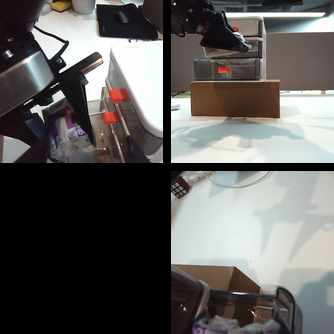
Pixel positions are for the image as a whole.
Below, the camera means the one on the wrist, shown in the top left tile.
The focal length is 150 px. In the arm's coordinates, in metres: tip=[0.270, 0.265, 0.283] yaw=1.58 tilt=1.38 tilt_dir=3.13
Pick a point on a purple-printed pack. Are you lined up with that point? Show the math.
Purple-printed pack: at (65, 130)
Going straight down, the gripper lands at: (85, 153)
Error right in the image ≈ -0.024 m
Error up in the image ≈ 0.045 m
Image right, in the arm's axes = (cos(yaw), sin(yaw)) = (cos(1.58), sin(1.58)) = (-0.009, 1.000)
Image up, in the arm's axes = (-sin(yaw), cos(yaw)) = (-1.000, -0.009)
Move = error right × image right + error up × image up = -0.024 × (-0.009, 1.000) + 0.045 × (-1.000, -0.009) = (-0.045, -0.024) m
Target = tip + move = (0.270, 0.265) + (-0.045, -0.024) = (0.225, 0.241) m
Distance to move = √((-0.045)² + (-0.024)²) = 0.051 m
Lined up (within 0.02 m)? 0.051 ≥ 0.02, so no
